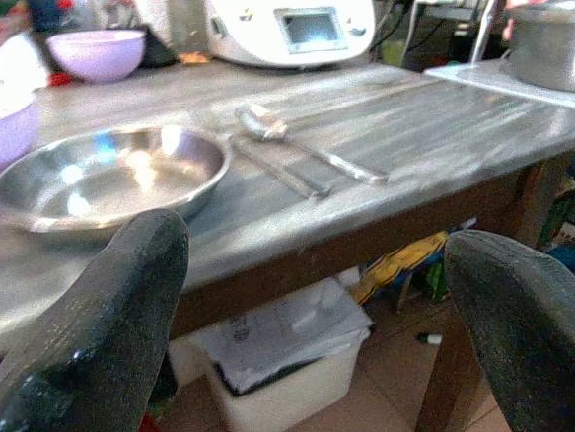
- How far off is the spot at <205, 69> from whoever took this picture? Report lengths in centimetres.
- About 71.1 centimetres
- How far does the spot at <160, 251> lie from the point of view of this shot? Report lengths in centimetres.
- About 8.2 centimetres
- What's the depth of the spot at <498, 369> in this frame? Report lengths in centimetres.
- About 7.9 centimetres
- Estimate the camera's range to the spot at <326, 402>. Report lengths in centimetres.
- About 92.2 centimetres
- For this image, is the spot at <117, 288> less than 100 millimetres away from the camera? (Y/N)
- Y
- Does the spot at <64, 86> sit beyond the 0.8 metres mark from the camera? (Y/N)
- N
